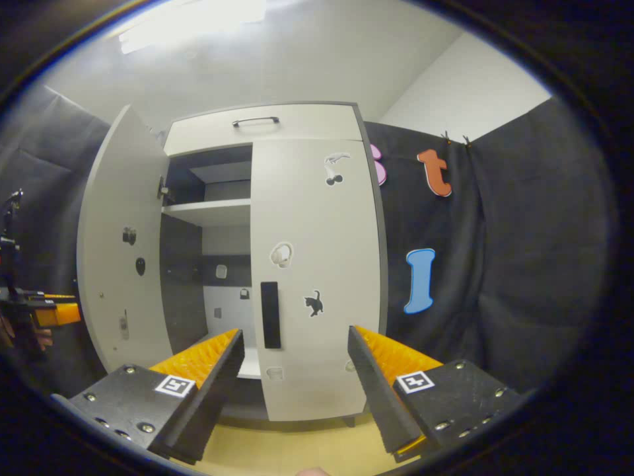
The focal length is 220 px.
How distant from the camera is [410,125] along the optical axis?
5.149 feet

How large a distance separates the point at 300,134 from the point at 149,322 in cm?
59.7

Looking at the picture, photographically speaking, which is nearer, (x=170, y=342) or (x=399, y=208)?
(x=170, y=342)

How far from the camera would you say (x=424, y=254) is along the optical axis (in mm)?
832

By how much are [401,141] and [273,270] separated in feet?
2.99

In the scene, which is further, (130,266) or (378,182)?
(378,182)

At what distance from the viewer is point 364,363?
0.10 meters

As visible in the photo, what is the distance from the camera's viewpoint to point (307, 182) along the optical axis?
0.43m

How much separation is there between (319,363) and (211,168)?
67.0 cm

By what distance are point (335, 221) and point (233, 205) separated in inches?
9.18

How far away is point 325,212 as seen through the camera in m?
0.42

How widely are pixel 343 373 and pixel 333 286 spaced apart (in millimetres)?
237

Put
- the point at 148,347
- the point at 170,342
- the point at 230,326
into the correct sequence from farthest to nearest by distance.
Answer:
the point at 230,326 > the point at 170,342 > the point at 148,347

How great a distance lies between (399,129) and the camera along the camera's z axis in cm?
88.4

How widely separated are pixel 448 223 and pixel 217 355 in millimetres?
1034

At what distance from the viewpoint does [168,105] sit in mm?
1206

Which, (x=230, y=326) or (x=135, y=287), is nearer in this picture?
(x=135, y=287)

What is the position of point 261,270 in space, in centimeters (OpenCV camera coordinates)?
(-10.6, 7.2, 39.5)

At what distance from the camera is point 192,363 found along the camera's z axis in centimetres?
8.0

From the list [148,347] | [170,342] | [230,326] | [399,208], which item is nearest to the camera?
[148,347]

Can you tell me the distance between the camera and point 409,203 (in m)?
0.84

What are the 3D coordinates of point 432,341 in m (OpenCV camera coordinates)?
(0.597, 0.570, 0.820)

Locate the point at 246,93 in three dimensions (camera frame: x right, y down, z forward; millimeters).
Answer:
(-597, -1520, 1429)
